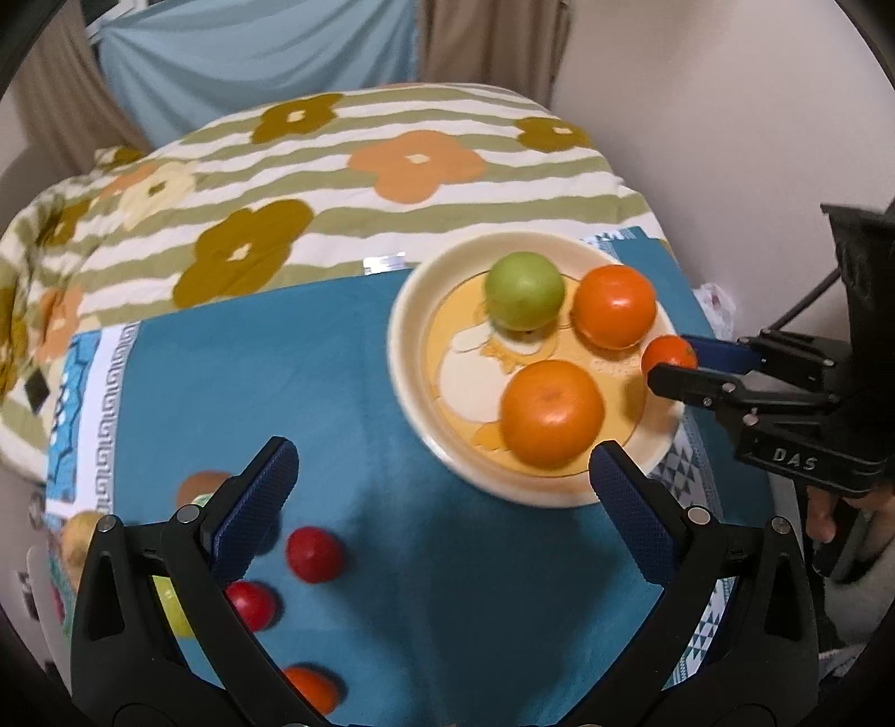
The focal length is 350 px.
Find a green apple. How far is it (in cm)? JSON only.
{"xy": [523, 286], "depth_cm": 20.1}
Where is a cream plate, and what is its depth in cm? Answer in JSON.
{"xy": [439, 276], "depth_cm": 23.6}
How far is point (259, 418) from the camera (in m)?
0.20
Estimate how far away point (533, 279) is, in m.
0.20
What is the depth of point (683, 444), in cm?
20.2
